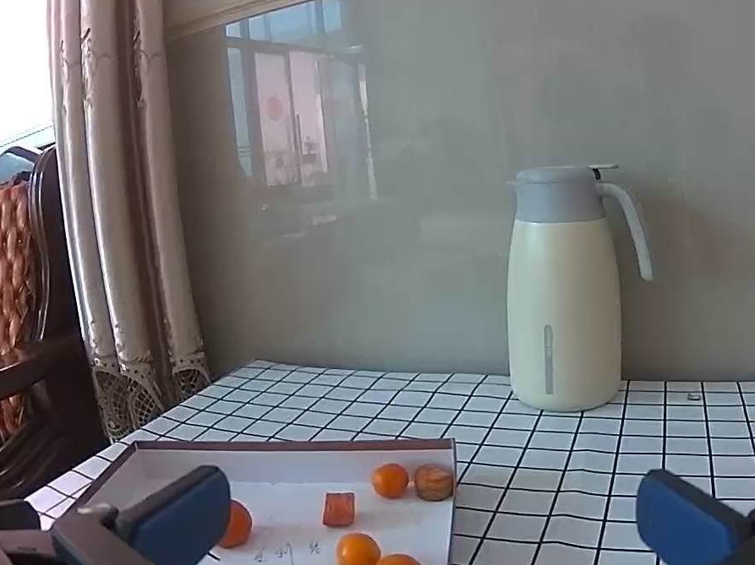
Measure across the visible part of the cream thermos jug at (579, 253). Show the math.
True size ≈ 26.9 cm
Endpoints: (579, 166), (579, 410)
Apparent size = 410 - 166 = 244 px
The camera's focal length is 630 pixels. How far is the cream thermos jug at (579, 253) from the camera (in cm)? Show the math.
Depth = focal length · true size / apparent size = 630 · 26.9 / 244 = 69.5 cm
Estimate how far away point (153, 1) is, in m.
0.80
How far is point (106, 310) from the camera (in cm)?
88.4
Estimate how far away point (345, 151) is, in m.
0.84
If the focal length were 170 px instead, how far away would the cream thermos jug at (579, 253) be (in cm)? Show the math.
Depth = focal length · true size / apparent size = 170 · 26.9 / 244 = 18.7 cm
